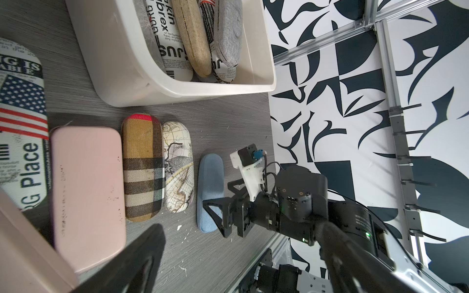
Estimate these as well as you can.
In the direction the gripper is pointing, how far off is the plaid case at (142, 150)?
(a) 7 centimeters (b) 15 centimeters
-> (b) 15 centimeters
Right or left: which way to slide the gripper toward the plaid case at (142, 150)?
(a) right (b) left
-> (b) left
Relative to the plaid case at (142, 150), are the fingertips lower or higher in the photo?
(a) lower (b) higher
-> (a) lower
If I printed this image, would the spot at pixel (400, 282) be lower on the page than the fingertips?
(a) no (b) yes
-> (b) yes
